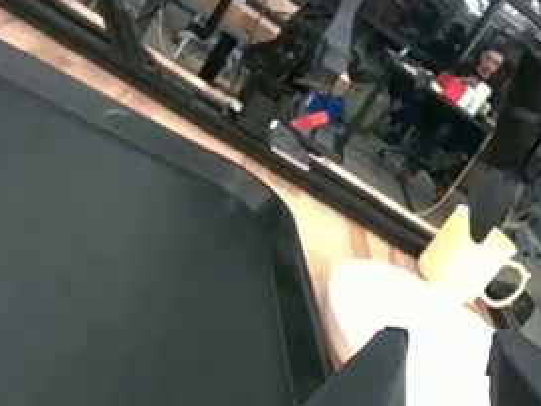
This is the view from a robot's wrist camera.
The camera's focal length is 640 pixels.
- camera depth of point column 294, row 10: 71.6 cm
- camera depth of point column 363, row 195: 81.4 cm
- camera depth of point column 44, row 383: 32.5 cm
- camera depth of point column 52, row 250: 41.7 cm
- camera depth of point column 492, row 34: 416.2 cm
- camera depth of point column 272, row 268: 54.2 cm
